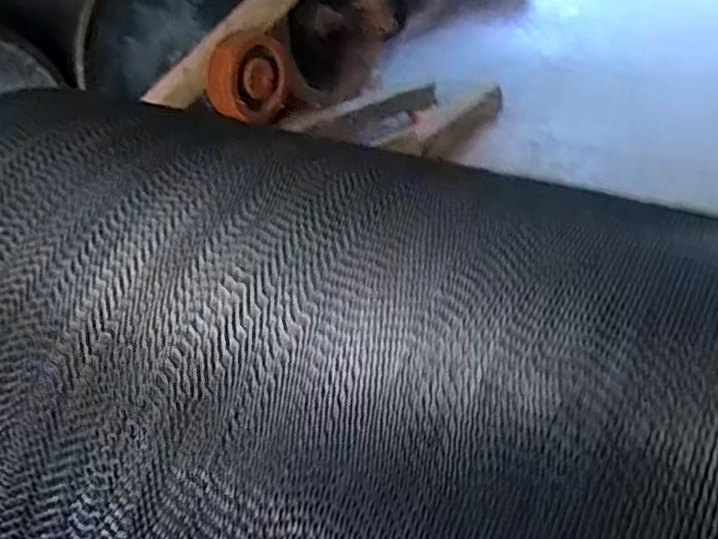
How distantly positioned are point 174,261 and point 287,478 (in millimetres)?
172

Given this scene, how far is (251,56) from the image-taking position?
166.6cm

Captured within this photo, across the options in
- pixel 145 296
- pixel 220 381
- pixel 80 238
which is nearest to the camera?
pixel 220 381

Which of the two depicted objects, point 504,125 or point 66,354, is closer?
point 66,354

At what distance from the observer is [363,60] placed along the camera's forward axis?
2341 mm

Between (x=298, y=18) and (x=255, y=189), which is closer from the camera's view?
(x=255, y=189)

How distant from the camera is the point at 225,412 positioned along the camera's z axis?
0.388m

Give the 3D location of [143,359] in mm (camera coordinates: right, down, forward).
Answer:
(-131, 55, 423)

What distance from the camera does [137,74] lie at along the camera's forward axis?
179.7cm

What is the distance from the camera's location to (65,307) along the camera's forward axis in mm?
469

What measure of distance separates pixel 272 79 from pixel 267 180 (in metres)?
1.311

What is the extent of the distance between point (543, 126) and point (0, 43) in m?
1.584

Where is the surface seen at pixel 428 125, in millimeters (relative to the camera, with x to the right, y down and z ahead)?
(227, -473, 2277)

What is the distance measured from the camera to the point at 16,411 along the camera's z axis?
450 mm

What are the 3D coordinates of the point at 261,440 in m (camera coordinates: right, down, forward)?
(-0.052, 0.092, 0.373)

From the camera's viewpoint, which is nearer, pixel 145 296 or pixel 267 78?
pixel 145 296

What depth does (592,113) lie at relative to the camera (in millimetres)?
2319

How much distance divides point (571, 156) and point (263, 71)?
993 millimetres

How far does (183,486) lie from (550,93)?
2.366 metres

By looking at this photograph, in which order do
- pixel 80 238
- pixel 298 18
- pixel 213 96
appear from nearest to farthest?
1. pixel 80 238
2. pixel 213 96
3. pixel 298 18

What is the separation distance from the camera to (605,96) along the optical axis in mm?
2421

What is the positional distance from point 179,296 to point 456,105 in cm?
210.6

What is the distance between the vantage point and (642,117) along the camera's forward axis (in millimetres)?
2261
